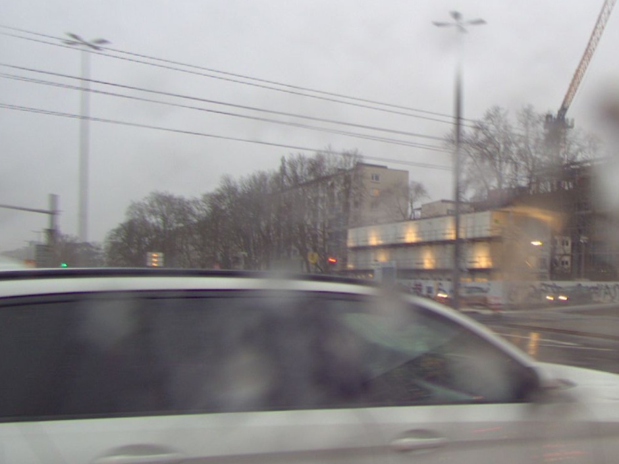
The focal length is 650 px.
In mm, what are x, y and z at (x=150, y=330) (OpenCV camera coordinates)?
(-549, 335, 2364)

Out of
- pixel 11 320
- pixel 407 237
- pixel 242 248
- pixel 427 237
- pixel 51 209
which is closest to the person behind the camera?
pixel 11 320

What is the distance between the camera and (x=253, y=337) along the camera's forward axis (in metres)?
2.27

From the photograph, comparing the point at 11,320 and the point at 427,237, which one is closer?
the point at 11,320

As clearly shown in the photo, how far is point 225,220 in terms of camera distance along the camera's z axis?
54.7 metres

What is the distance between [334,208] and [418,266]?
1000 inches

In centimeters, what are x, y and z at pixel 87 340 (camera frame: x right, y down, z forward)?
(-73, 35, 228)

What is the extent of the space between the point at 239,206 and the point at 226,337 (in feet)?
174

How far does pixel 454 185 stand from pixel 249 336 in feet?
105

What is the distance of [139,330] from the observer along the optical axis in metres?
2.36

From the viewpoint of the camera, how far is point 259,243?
57580 millimetres

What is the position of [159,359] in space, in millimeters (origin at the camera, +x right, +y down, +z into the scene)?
(-769, 642, 3497)

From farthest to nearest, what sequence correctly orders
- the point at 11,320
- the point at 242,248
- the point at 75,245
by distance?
the point at 242,248 > the point at 75,245 > the point at 11,320

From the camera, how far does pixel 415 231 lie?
71.7 metres

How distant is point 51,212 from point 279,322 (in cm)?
4305

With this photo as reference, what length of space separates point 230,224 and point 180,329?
5281 cm

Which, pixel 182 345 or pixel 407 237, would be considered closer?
pixel 182 345

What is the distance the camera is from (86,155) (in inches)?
1460

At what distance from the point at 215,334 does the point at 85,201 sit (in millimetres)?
36768

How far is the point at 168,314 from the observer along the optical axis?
7.92ft

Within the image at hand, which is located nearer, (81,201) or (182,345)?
(182,345)

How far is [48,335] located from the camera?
218 centimetres

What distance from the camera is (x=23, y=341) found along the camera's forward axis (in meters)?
2.24
